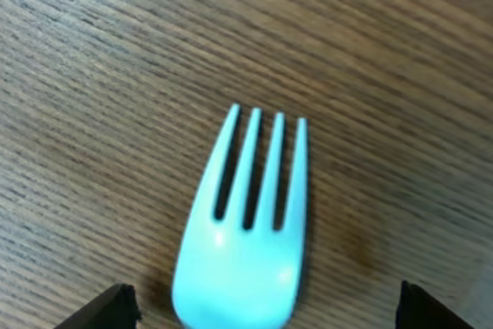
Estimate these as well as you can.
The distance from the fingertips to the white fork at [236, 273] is 10 mm.
